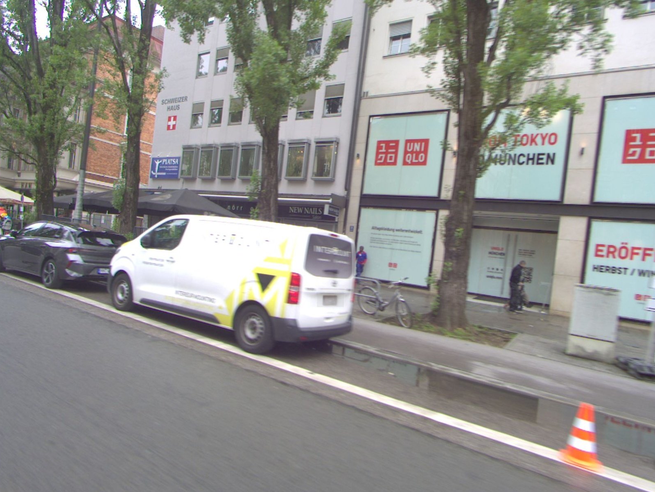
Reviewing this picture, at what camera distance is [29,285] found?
9.09 metres

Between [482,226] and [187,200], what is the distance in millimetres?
13078

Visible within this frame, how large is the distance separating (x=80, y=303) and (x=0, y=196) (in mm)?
29404

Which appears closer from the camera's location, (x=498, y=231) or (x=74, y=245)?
(x=74, y=245)

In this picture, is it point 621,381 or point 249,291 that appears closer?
point 249,291

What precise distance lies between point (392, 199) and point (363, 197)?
4.96 feet

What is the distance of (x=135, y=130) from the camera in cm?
1662

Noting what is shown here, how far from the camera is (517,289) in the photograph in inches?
541

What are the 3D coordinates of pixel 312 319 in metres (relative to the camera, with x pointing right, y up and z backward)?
(-0.20, -1.00, -5.72)

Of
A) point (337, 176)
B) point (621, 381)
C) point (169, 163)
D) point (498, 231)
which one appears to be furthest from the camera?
point (169, 163)

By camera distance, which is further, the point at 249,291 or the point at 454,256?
the point at 454,256

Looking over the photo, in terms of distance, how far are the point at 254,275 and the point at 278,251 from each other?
488 mm

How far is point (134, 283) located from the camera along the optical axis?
726 cm

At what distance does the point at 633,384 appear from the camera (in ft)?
21.0

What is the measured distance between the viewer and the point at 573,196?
14.3 metres

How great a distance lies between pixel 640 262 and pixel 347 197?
38.0 ft

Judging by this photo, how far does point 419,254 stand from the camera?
17.3 metres

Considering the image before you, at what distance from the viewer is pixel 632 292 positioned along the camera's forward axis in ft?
43.3

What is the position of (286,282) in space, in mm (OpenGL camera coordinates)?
(-552, -481, -5496)

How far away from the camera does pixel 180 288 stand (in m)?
6.61

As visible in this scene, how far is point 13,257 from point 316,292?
27.4ft

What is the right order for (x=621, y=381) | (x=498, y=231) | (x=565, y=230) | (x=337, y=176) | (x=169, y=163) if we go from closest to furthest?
1. (x=621, y=381)
2. (x=565, y=230)
3. (x=498, y=231)
4. (x=337, y=176)
5. (x=169, y=163)

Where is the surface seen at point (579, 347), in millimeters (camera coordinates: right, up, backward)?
(4961, -1929, -7799)
